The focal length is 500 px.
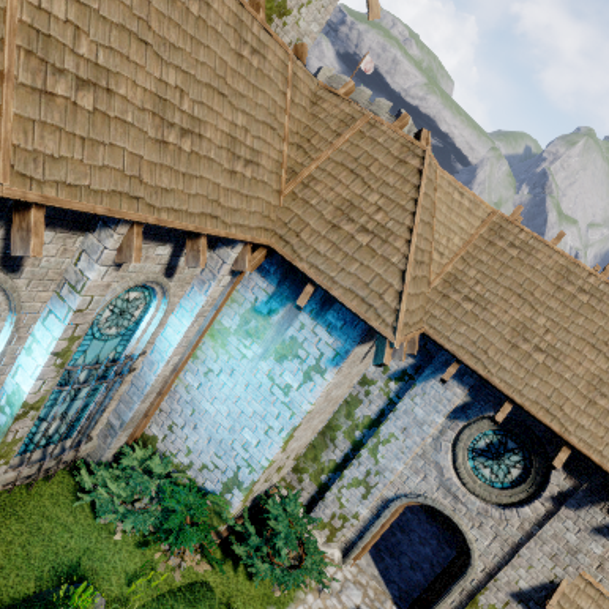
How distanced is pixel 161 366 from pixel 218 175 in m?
3.99

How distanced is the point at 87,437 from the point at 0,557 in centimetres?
228

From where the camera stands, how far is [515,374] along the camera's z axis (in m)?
11.0

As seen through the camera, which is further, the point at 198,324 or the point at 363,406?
the point at 363,406

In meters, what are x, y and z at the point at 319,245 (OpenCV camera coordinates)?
(0.26, -1.13, 9.49)

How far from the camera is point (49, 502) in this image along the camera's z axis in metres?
9.20

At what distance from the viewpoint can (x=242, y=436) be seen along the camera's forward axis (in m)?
10.4

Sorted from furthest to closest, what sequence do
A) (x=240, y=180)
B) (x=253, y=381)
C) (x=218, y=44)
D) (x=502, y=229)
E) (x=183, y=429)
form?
(x=502, y=229) > (x=183, y=429) > (x=253, y=381) > (x=240, y=180) > (x=218, y=44)

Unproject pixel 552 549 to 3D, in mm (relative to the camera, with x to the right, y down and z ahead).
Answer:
(5180, 5113, 10949)

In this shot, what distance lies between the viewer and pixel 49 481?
9371mm

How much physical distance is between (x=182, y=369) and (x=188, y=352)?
541mm

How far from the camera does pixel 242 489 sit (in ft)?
34.4

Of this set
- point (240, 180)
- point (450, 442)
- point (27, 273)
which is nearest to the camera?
point (27, 273)

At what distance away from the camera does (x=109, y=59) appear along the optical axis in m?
5.51

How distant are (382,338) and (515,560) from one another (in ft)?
20.7

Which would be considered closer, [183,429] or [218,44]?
[218,44]

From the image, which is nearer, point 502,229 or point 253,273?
point 253,273

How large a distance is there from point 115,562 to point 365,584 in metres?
6.37

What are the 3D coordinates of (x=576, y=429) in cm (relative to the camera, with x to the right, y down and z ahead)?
(550, 252, 1054)

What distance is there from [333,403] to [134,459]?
4515 mm

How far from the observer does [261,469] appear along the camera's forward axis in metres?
10.3

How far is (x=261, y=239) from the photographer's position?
9.17m

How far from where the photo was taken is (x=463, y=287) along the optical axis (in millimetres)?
11871
